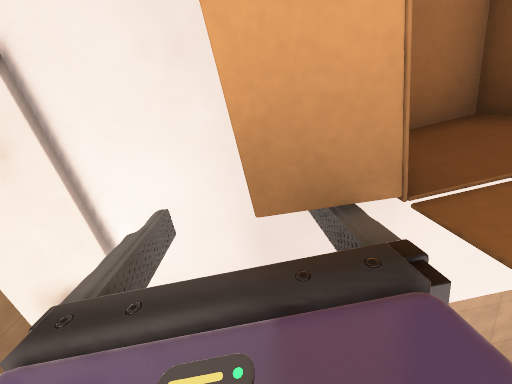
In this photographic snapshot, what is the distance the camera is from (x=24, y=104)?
0.775ft

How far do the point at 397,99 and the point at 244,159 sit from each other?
2.87 inches

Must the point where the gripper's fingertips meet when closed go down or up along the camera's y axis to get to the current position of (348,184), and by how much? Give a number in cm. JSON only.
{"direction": "up", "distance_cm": 1.8}

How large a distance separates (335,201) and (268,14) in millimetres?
89

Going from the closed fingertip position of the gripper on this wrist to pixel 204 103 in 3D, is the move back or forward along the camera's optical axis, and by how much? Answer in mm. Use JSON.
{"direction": "forward", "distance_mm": 67}

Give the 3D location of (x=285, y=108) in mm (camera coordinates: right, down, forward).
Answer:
(14, -38, 103)

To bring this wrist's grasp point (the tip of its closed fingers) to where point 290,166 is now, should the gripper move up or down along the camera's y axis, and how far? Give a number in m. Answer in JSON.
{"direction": "up", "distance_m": 0.027}

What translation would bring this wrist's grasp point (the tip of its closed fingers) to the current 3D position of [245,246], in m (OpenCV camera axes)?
(-0.001, 0.065, 0.140)

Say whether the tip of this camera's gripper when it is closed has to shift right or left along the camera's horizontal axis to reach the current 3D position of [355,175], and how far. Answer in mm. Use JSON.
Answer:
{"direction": "right", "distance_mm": 63}

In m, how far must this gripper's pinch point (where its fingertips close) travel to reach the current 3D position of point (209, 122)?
0.13

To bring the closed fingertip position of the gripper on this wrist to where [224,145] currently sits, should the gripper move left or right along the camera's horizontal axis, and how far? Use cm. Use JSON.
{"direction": "left", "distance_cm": 2.4}

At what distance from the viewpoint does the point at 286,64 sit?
96 millimetres

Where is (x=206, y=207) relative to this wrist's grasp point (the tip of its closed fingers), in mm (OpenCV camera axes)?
(-52, 7, 114)

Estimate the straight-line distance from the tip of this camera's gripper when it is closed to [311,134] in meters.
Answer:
0.10

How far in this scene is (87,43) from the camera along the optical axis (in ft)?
0.74

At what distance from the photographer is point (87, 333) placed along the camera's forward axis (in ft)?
0.20

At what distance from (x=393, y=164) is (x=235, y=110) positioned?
79 mm

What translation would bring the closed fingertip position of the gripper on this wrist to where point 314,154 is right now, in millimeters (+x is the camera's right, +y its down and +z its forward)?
(42, -32, -75)

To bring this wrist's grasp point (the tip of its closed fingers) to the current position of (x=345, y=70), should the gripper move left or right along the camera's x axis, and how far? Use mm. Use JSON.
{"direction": "right", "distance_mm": 51}

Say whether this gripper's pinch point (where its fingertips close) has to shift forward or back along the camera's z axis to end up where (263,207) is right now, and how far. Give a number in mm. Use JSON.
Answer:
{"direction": "back", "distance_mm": 60}
